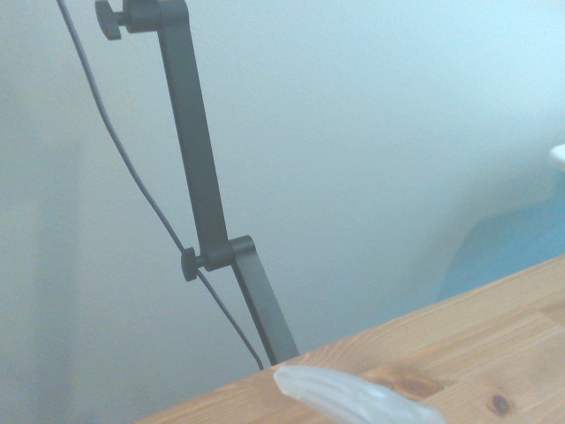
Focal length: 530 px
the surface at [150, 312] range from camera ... 70.9 cm.
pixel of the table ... [494, 328]
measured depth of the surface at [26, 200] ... 57.6 cm.
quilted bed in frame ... No.
